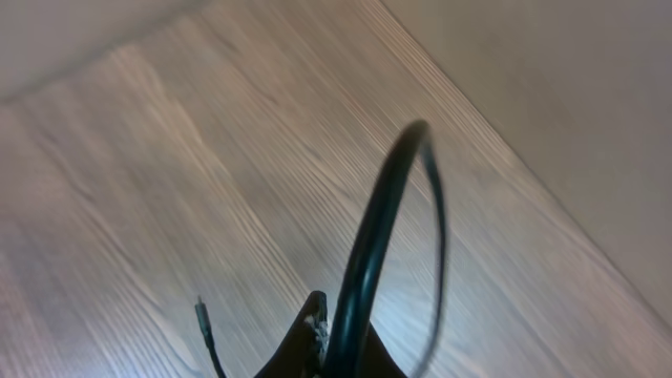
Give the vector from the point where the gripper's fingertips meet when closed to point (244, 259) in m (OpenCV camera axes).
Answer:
(-0.123, 0.060, 0.360)

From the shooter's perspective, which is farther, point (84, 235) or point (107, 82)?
point (107, 82)

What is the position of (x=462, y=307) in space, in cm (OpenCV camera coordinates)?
(17.3, 16.2, 46.8)

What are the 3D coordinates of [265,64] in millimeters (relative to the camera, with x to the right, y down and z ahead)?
(-113, -196, 532)

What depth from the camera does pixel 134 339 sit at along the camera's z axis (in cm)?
41.9

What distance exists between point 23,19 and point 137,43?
12.8cm

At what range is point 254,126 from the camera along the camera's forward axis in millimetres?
505

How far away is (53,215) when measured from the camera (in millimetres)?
446

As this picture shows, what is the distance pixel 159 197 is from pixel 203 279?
12.9 cm

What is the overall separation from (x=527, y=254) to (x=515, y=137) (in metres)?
0.18

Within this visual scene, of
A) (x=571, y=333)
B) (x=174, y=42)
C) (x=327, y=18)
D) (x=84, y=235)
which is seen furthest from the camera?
(x=327, y=18)

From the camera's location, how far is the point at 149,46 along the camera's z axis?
20.52 inches

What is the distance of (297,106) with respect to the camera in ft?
1.71

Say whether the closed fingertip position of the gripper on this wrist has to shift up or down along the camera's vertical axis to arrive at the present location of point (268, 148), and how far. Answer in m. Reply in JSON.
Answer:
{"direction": "up", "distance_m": 0.094}

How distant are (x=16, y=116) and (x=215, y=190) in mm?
301

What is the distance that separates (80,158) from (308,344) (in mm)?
539

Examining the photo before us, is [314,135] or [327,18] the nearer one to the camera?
[314,135]

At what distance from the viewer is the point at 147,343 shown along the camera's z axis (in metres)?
0.42

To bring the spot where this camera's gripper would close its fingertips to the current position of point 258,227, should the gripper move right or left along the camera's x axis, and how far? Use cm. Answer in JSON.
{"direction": "left", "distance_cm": 10.6}

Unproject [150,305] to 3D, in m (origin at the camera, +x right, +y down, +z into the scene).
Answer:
(-0.237, 0.147, 0.431)

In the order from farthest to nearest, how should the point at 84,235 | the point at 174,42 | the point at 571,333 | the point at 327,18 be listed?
the point at 327,18 → the point at 174,42 → the point at 571,333 → the point at 84,235

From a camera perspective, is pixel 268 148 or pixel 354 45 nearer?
pixel 268 148

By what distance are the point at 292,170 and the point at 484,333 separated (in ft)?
1.14

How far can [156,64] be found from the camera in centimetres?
51.5

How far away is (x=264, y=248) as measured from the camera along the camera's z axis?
18.17 inches

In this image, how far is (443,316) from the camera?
46.2 centimetres

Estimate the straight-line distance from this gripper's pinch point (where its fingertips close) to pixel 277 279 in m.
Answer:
0.38
